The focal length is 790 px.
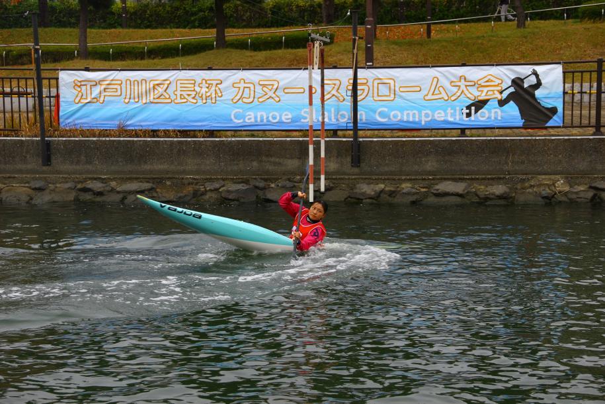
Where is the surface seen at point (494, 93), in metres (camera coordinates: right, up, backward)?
(4.24, 2.39, -17.48)

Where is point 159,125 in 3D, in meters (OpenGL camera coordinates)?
(-3.32, 1.77, -18.28)

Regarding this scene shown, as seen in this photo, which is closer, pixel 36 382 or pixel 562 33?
pixel 36 382

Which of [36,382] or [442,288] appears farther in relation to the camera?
[442,288]

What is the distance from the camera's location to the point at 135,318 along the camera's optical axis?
8711 mm

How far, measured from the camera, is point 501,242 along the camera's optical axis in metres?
12.9

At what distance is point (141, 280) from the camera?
10.1m

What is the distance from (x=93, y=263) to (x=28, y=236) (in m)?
2.87

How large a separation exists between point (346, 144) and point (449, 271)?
275 inches

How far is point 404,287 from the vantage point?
10.1 metres

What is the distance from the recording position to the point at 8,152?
59.1 feet

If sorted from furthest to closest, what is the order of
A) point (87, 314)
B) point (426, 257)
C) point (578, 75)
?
point (578, 75), point (426, 257), point (87, 314)

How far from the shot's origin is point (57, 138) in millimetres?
18062

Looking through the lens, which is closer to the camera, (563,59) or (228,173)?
(228,173)

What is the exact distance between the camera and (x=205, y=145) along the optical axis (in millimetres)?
17781

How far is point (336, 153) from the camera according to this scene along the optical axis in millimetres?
17438

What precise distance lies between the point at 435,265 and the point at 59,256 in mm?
5519

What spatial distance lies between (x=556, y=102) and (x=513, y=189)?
2.20m

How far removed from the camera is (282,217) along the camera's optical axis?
15633 millimetres

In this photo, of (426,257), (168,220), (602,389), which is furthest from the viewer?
(168,220)

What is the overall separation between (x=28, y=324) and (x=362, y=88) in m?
10.9

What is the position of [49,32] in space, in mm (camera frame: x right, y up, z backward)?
(-14667, 9810, -45875)

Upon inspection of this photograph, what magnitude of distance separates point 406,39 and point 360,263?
25509mm
